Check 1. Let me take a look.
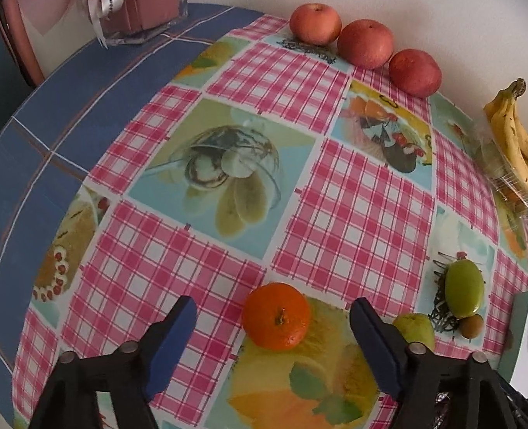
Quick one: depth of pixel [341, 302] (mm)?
around 149mm
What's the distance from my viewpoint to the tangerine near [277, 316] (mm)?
around 114mm
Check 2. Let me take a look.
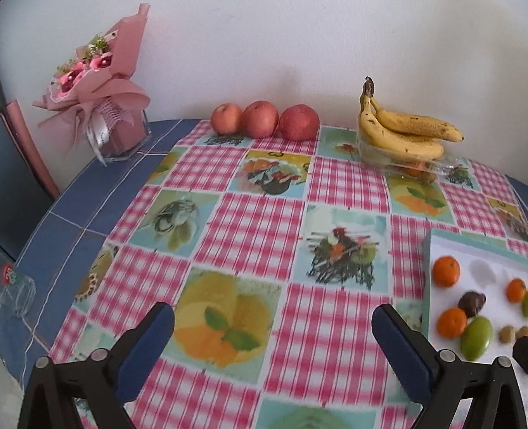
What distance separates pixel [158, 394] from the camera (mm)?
around 176mm
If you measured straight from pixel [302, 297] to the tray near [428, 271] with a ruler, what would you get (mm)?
around 150mm
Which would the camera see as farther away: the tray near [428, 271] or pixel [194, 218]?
pixel [194, 218]
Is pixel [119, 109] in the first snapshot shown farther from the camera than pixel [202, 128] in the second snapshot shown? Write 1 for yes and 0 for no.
0
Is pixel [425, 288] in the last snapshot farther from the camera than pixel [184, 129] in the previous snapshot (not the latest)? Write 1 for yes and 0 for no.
1
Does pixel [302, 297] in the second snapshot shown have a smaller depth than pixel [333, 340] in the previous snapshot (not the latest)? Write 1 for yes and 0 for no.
0
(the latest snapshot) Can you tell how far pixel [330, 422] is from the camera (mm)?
around 151mm
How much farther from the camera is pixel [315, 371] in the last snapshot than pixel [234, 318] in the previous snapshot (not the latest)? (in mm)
51mm
